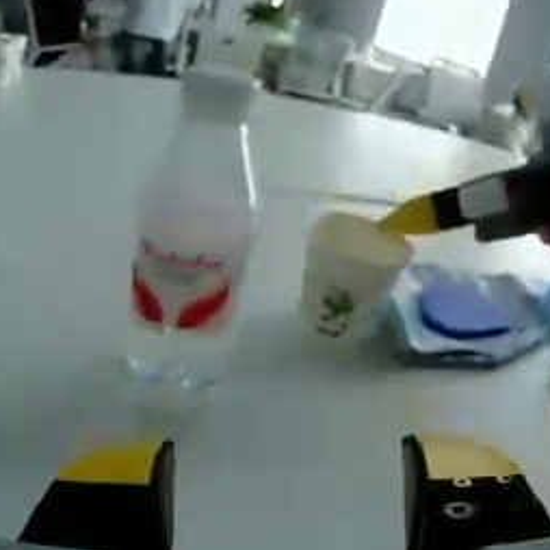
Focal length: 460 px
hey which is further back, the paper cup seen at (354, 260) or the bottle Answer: the paper cup
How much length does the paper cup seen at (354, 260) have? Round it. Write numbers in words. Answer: three inches
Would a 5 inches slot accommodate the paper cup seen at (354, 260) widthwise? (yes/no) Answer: yes
